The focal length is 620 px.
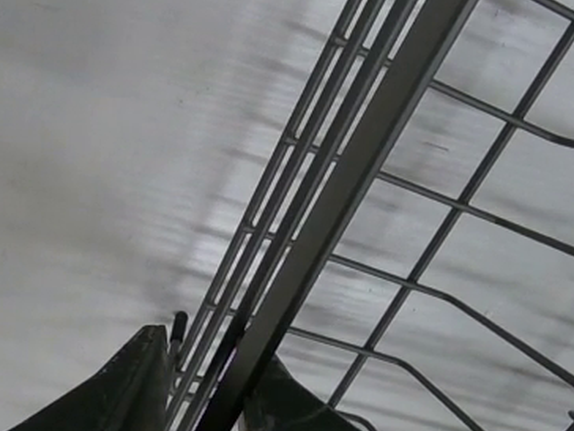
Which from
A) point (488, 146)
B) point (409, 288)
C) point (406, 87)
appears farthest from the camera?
point (409, 288)

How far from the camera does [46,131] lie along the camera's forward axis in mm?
186

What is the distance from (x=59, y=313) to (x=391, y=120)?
17.1cm

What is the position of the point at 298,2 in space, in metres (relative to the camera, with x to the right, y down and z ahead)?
(0.003, -0.061, 0.186)

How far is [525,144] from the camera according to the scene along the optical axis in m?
0.225

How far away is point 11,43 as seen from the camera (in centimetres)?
17.3

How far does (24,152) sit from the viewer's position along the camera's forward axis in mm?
187

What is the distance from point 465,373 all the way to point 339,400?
56mm

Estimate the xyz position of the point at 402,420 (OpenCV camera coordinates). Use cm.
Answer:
(5.2, 9.3, 27.8)

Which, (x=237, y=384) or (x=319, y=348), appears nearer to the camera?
(x=237, y=384)

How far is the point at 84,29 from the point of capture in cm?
17.6

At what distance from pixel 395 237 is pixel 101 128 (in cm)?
11.1

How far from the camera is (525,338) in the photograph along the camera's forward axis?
270 mm

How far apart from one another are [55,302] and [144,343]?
10.4cm

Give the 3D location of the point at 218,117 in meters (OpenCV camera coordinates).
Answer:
(-0.022, -0.030, 0.196)

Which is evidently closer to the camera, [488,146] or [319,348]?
[488,146]

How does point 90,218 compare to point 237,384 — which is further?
point 90,218

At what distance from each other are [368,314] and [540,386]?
9.9cm

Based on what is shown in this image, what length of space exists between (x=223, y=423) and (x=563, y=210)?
7.25 inches

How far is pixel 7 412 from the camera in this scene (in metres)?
0.231

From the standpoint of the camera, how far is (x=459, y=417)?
28.5cm

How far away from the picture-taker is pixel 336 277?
235 mm

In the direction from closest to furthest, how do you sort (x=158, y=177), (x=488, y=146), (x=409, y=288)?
(x=158, y=177) < (x=488, y=146) < (x=409, y=288)
